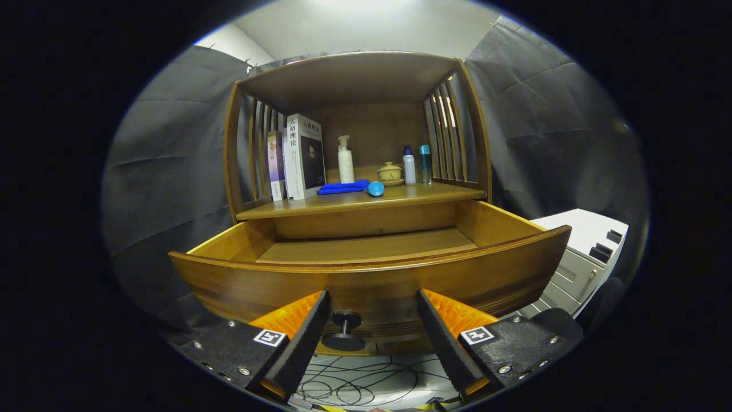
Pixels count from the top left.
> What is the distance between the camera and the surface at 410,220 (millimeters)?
The depth is 440 mm.
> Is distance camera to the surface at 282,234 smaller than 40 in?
Yes
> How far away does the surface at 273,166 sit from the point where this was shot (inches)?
Looks like 18.6 in.
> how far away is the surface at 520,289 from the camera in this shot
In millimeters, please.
144 mm, roughly.
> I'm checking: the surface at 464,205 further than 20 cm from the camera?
Yes
